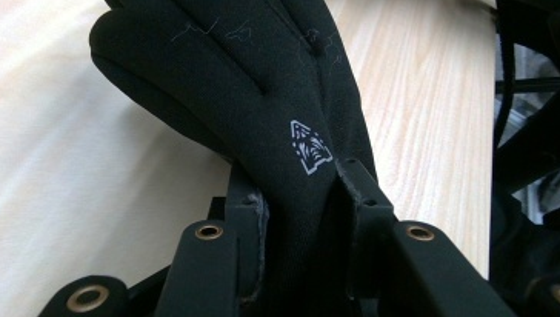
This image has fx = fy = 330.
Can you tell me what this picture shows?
A black gripper's jaws are around a black glove with a small pale logo, over a light wood-grain surface.

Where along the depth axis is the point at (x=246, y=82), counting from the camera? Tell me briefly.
8.8 cm, roughly.

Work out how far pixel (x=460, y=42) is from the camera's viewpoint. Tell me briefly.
28.1 cm or so.

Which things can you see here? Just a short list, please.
black glove, gripper jaws, light wooden surface

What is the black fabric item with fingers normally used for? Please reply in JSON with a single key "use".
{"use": "covering and protecting the hand or keeping it warm"}

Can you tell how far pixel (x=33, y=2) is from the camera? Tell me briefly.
It's 16.0 cm away.

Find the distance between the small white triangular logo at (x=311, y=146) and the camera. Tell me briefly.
The depth is 8.9 cm.

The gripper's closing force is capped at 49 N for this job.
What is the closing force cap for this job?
49 N

